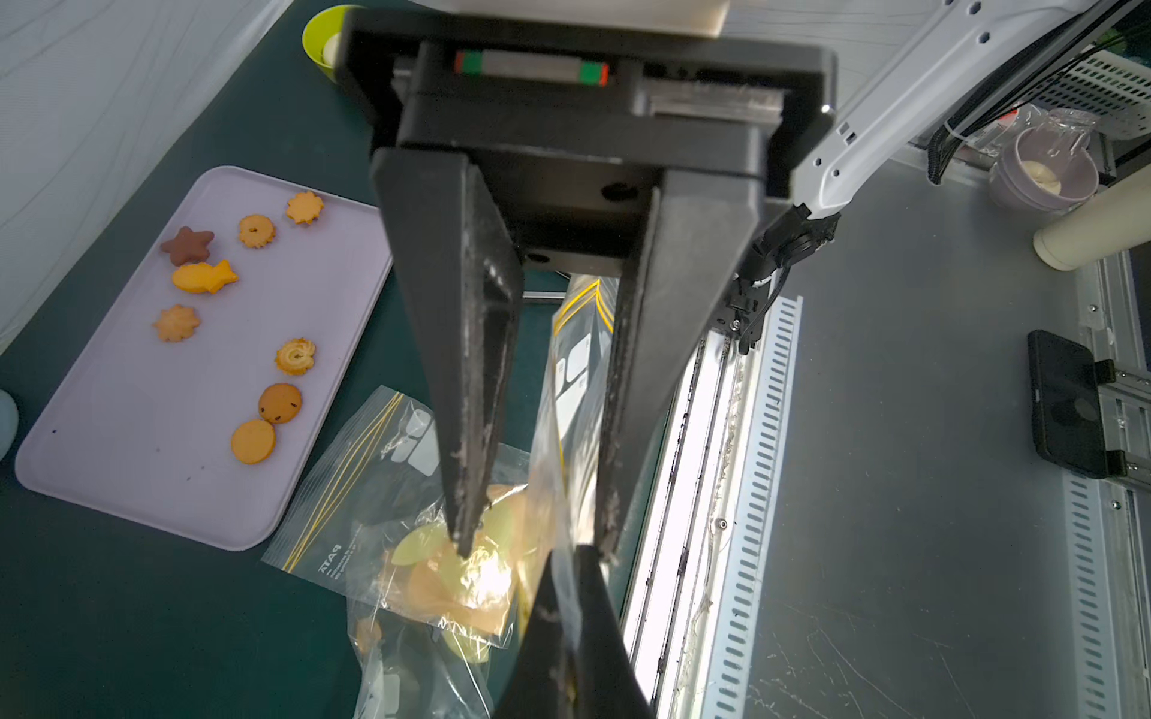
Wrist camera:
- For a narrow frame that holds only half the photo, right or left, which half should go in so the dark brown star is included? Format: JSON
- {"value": "left"}
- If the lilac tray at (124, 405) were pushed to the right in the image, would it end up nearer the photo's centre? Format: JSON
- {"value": "yes"}
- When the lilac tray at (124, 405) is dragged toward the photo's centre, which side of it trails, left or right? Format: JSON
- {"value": "left"}
